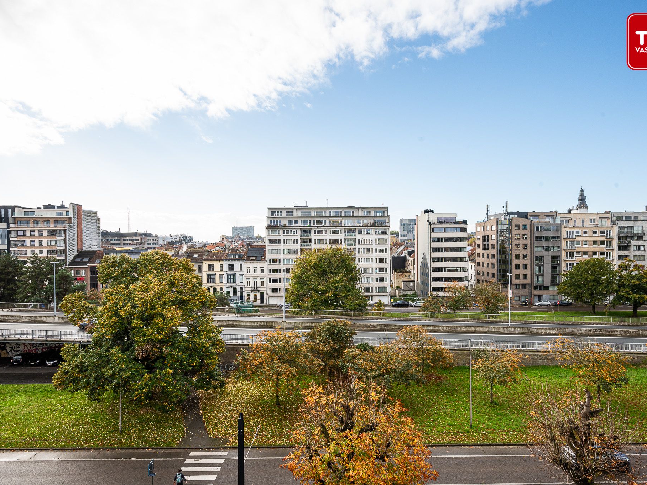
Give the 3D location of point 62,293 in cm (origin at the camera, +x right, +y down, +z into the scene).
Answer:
(-4206, 834, 6113)

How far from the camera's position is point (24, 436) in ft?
80.6

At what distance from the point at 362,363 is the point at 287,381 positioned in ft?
18.0

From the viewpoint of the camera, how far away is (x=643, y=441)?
2284 cm

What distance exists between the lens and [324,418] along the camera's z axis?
669 inches

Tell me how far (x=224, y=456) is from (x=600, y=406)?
26538 mm

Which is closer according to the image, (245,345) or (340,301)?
(245,345)

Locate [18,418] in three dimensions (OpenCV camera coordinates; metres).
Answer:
(-21.49, 12.48, 26.74)

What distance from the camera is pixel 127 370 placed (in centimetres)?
2328

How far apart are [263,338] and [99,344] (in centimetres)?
1138

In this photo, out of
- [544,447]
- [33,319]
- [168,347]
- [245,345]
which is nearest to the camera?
[544,447]

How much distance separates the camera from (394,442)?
15.4 m

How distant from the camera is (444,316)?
5045cm

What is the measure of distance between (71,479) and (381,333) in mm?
31101

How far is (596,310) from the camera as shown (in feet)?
210

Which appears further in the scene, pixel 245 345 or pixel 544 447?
pixel 245 345

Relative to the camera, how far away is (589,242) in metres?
77.7

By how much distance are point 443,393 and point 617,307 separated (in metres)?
55.6

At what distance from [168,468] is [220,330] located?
9.98 m

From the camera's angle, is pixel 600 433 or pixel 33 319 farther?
pixel 33 319

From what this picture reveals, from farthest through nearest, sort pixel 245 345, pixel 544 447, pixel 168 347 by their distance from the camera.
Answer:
1. pixel 245 345
2. pixel 168 347
3. pixel 544 447

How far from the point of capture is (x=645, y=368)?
114 feet

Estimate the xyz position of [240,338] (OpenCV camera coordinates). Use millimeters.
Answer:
(-8678, 10138, 39432)
